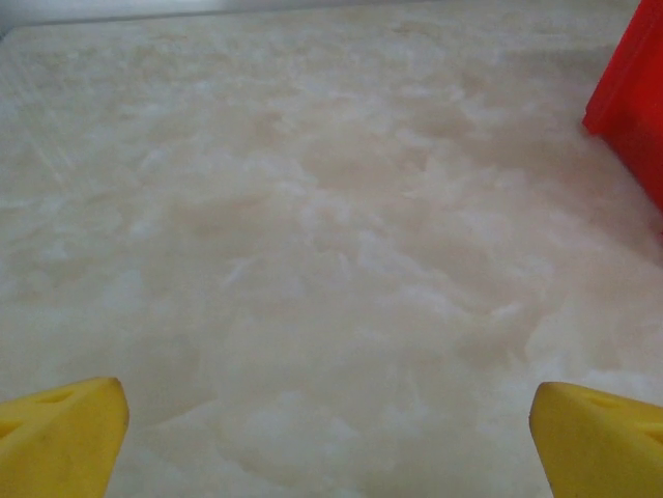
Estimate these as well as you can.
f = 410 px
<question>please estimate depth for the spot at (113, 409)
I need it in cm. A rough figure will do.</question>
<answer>9 cm.</answer>
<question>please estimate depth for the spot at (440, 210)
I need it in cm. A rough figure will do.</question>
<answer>21 cm.</answer>
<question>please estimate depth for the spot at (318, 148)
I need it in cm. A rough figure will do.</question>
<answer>24 cm.</answer>
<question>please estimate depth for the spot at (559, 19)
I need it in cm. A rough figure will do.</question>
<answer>35 cm.</answer>
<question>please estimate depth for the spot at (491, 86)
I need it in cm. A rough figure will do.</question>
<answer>28 cm.</answer>
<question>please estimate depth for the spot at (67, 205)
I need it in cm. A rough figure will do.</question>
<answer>22 cm.</answer>
